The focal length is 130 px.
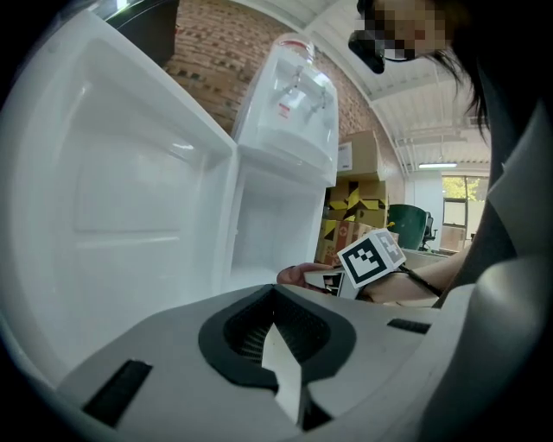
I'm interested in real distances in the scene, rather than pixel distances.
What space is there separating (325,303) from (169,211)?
21.1 centimetres

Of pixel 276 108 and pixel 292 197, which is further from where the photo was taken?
pixel 292 197

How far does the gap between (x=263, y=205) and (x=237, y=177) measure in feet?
0.762

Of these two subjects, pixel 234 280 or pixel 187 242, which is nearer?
pixel 187 242

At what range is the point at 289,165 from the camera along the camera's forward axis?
293 mm

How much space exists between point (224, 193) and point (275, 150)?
138mm

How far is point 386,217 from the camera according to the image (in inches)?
20.00

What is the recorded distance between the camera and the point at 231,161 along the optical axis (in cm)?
22.0

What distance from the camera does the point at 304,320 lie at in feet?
0.218

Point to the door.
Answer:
(112,181)

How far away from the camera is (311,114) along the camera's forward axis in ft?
1.128

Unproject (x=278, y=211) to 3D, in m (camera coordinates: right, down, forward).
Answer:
(0.011, -0.030, 0.514)

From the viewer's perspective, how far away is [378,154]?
1.552 ft

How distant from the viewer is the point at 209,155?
0.198 meters

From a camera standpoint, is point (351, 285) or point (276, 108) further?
point (276, 108)

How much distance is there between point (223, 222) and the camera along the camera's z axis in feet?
0.748

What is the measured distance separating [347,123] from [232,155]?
168.2 cm

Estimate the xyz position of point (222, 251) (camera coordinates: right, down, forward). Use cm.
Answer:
(-10.1, 6.1, 23.3)
